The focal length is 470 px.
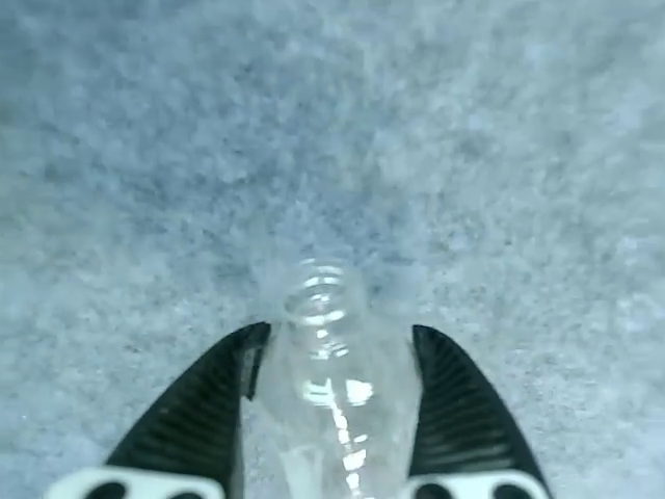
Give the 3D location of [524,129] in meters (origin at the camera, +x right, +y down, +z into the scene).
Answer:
(0.041, -0.028, 0.108)

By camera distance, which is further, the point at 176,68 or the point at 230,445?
the point at 176,68

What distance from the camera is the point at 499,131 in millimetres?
109

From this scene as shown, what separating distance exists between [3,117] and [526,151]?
128mm

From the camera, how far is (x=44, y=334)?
0.149 m

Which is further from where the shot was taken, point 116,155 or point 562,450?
point 562,450

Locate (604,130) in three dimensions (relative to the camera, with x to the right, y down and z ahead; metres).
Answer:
(0.059, -0.027, 0.107)

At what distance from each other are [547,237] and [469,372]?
4.4cm

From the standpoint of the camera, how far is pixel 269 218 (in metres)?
0.124

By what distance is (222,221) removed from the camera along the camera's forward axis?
4.92 inches

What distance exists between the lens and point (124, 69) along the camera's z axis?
0.108 m

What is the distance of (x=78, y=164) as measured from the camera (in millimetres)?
120

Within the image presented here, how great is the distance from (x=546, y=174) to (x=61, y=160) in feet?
0.396

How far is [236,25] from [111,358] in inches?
4.36

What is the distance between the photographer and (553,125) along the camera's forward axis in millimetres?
108

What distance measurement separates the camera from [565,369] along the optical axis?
0.143m

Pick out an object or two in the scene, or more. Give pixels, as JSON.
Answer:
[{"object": "uncapped bottle", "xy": [327, 364]}]
